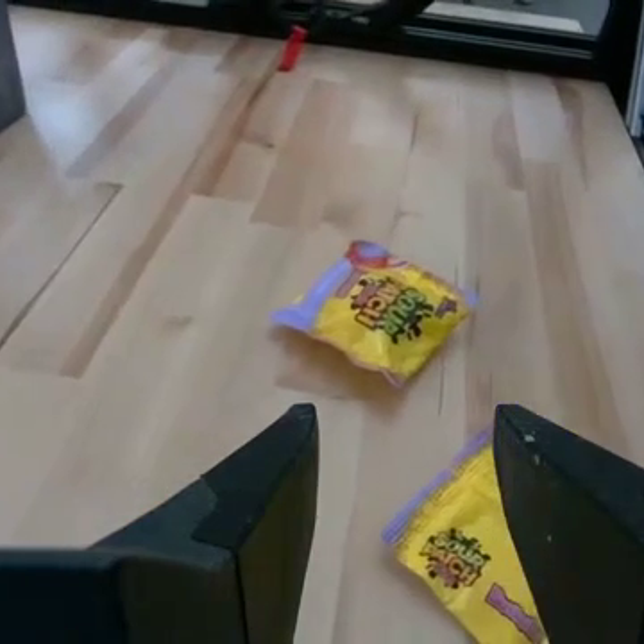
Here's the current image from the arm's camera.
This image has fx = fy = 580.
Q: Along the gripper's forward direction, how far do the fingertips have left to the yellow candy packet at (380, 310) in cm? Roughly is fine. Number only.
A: 17
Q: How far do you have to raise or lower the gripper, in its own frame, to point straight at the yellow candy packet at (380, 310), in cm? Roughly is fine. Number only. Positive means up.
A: -3
